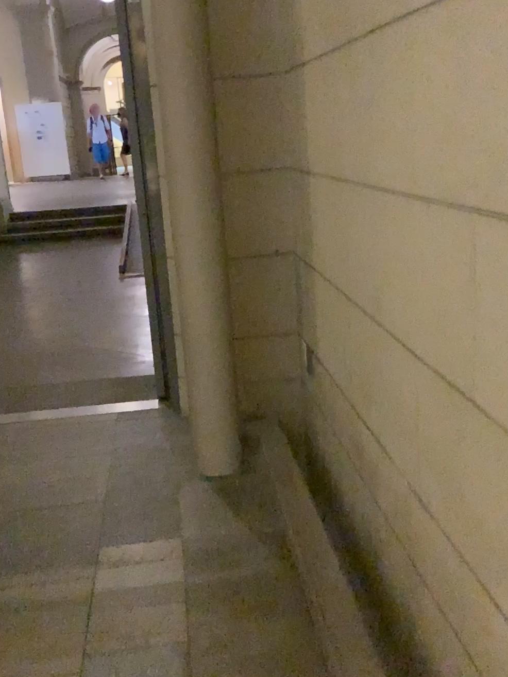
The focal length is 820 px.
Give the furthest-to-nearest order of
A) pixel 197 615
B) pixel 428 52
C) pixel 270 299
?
1. pixel 270 299
2. pixel 197 615
3. pixel 428 52

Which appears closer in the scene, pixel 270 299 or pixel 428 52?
pixel 428 52

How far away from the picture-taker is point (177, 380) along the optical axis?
352cm

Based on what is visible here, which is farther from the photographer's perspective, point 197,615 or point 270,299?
point 270,299

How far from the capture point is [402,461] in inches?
90.9

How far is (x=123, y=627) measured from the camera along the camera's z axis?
245 centimetres

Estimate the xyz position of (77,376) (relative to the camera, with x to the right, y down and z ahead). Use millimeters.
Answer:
(-1041, 225, 4804)

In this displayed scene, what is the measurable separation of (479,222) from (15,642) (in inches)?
70.9

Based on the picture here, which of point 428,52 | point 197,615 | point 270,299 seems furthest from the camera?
point 270,299

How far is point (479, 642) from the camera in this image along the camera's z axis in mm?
1795

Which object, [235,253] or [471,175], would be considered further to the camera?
[235,253]

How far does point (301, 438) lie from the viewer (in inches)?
156

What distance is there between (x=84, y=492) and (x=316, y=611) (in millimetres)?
1331

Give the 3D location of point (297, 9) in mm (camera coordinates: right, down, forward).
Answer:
(163, -1236, 3083)

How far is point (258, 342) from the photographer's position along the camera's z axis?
3978 millimetres

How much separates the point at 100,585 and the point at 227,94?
7.31ft

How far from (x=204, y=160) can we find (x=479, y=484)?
188 cm

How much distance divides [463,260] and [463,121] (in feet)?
0.91

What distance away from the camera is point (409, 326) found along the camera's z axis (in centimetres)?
211

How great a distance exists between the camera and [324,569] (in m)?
2.62

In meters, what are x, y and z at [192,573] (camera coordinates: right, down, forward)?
(-0.20, 0.79, 2.74)

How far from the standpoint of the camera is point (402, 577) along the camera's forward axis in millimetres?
2454

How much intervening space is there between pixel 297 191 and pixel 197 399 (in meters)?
0.99
